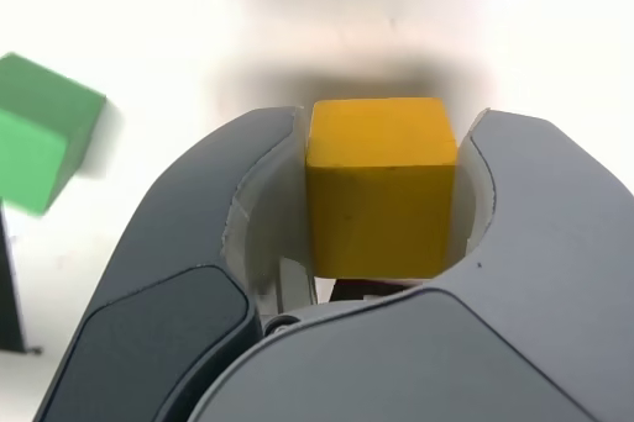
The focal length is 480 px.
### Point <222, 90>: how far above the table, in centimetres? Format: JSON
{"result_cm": 0.0}

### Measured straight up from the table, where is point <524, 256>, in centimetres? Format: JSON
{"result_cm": 13.6}

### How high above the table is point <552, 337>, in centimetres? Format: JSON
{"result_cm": 14.9}

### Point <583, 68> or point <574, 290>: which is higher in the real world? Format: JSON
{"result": "point <574, 290>"}

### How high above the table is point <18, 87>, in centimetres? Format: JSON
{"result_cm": 2.1}

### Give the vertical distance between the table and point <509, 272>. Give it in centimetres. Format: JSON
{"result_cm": 13.8}

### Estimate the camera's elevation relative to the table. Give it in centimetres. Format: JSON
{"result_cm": 18.5}

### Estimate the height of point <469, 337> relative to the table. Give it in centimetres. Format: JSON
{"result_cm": 14.8}

